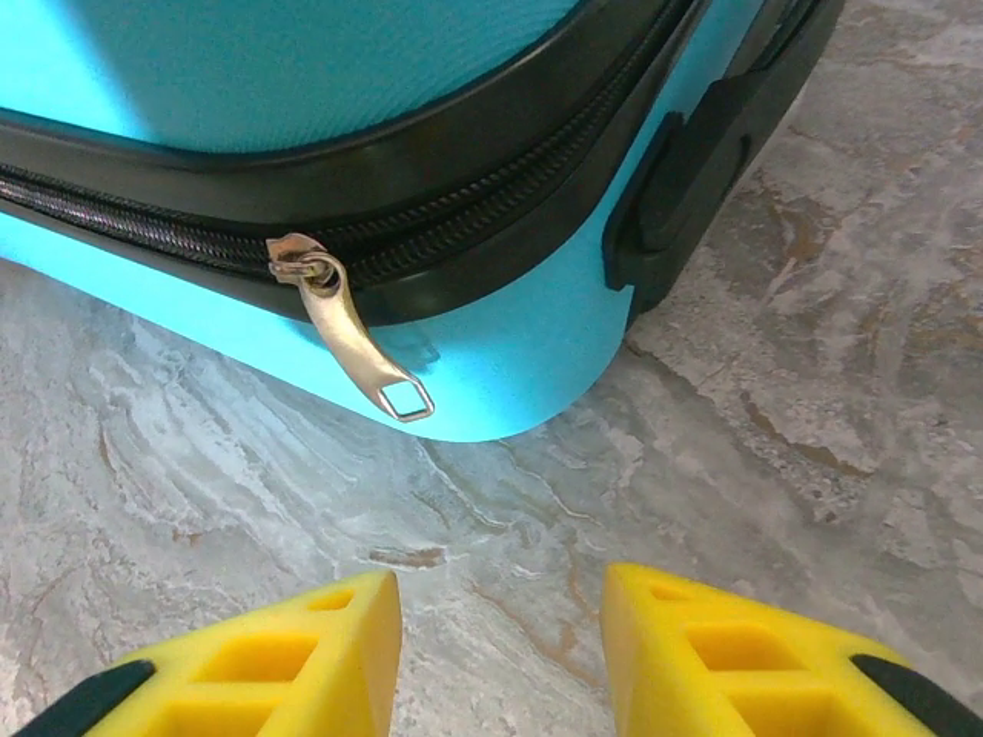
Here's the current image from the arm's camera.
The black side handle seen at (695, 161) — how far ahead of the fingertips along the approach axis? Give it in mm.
66 mm from the fingertips.
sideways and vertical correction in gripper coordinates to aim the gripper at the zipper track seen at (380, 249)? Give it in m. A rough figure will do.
Go 0.02 m to the left and 0.05 m up.
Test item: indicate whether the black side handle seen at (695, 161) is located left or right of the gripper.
Pretty sure it's right.
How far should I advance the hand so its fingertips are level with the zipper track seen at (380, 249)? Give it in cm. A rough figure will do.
Roughly 3 cm.
